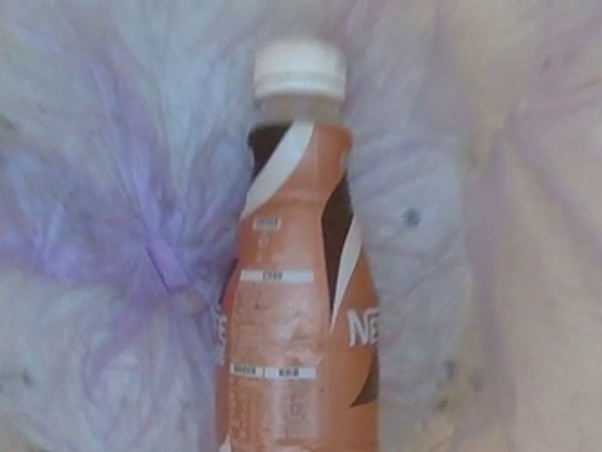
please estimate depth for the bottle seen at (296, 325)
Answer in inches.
9.0 in from the camera.

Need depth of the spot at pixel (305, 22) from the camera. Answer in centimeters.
Its depth is about 25.8 cm.

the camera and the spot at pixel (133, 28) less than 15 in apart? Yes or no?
yes

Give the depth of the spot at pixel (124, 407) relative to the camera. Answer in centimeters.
Somewhere near 28.7 cm.

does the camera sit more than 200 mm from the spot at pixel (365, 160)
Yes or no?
yes

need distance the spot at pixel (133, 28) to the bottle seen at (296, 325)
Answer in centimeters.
My estimate is 11.9 cm.

